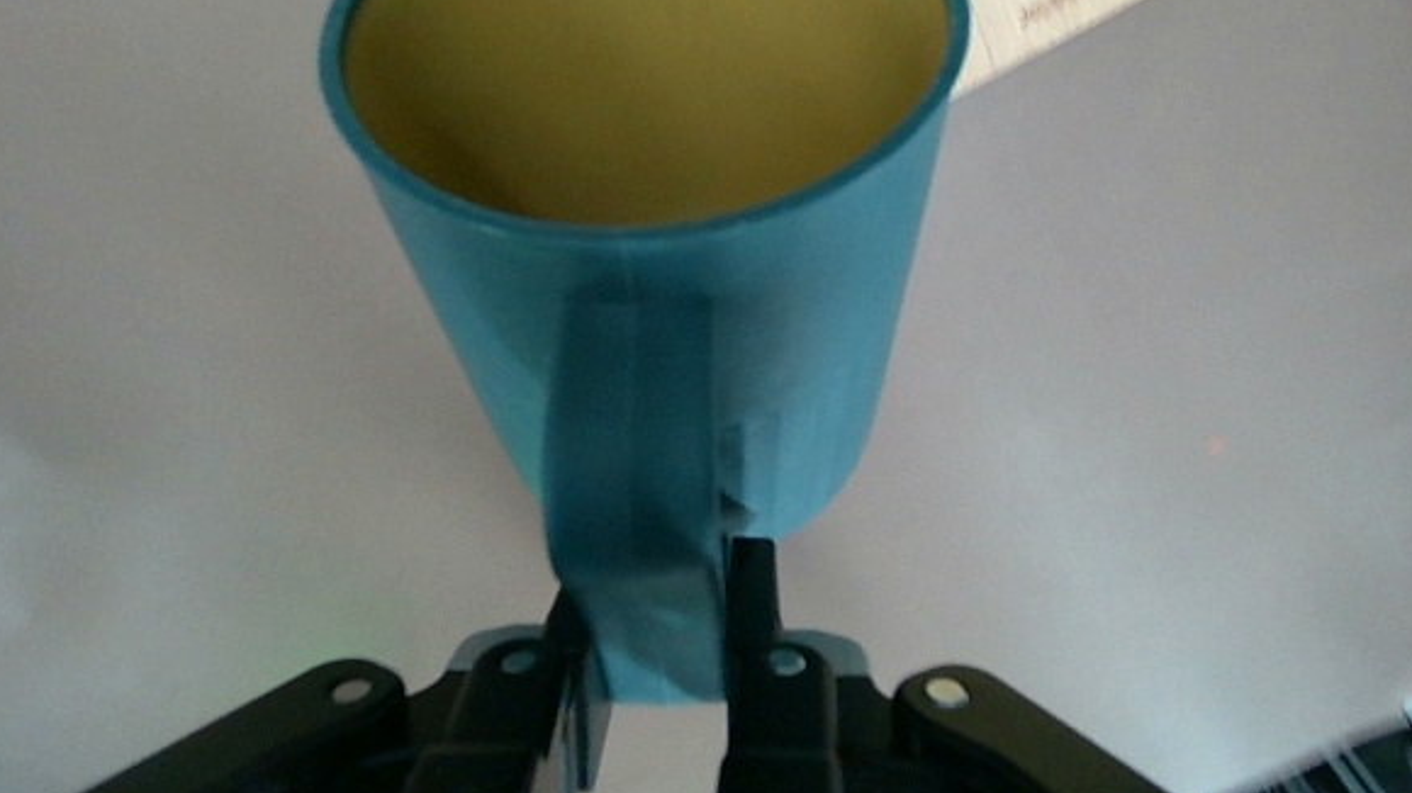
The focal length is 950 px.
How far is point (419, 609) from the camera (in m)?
0.69
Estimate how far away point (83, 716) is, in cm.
67.5
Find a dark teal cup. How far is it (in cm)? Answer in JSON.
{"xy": [636, 79], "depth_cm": 16.8}
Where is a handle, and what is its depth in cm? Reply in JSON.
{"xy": [631, 480], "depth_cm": 9.5}
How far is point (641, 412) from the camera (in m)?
0.10
